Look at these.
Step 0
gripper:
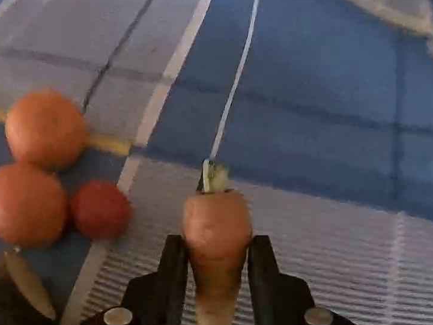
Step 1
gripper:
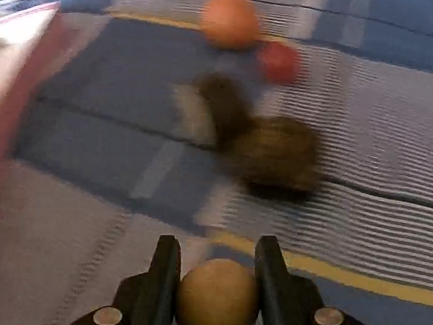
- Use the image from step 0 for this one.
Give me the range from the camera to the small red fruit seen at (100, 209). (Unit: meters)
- About 0.146 meters
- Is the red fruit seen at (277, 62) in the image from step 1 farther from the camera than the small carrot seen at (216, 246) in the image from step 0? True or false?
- True
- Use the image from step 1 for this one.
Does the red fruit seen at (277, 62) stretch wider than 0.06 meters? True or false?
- False
